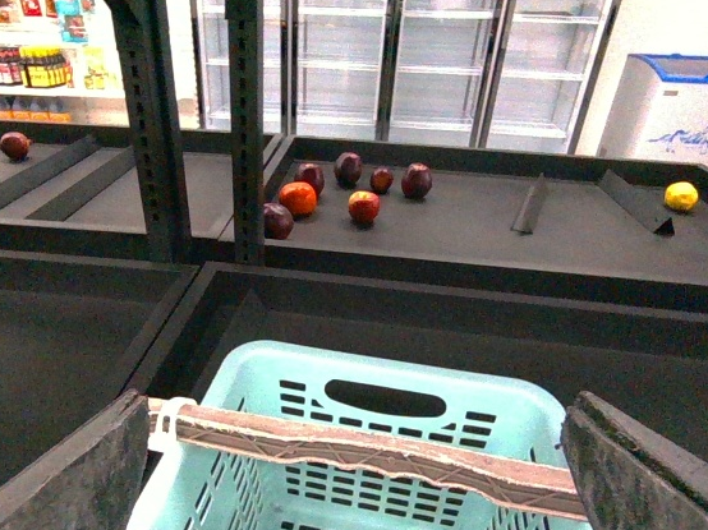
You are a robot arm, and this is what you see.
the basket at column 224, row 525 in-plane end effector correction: left by 7.5 cm and down by 29.0 cm
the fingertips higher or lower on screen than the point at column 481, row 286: lower
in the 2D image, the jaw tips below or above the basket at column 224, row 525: above
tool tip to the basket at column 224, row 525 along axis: 18.3 cm
